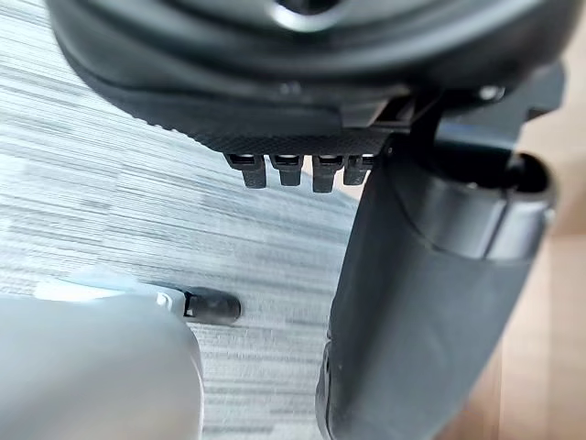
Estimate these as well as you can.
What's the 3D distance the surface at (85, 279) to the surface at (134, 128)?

About 0.305 metres.

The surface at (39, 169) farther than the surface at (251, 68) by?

About 0.451 metres.

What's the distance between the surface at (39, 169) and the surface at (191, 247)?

About 0.298 metres.

